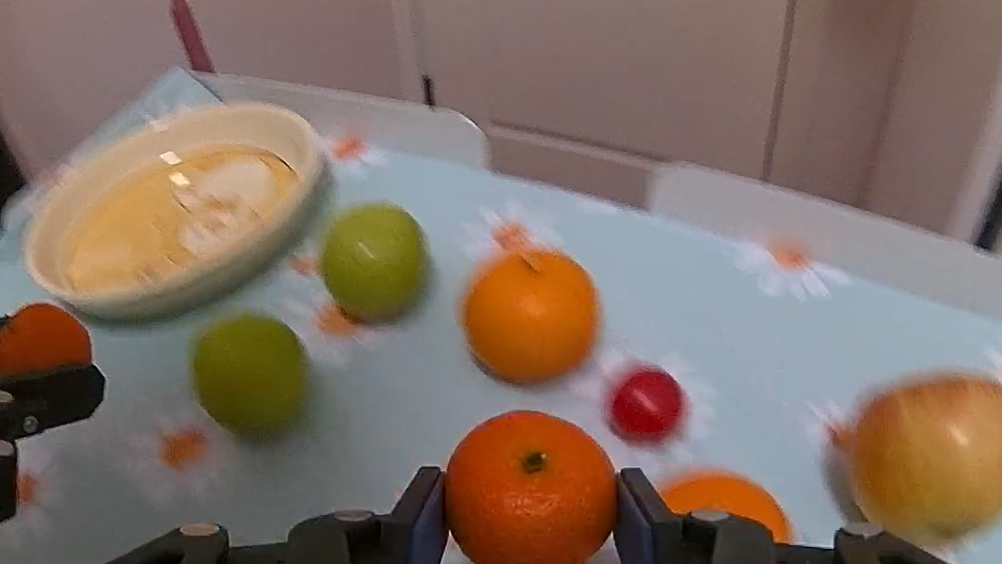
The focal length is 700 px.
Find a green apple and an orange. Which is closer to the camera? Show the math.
Green apple: at (376, 247), depth ≈ 31.5 cm
Orange: at (528, 480), depth ≈ 12.6 cm
Comparison: 12.6 < 31.5
Answer: orange
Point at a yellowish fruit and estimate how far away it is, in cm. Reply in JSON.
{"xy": [936, 451], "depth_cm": 20.4}
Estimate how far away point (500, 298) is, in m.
0.289
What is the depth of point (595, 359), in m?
0.318
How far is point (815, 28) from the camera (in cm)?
104.0
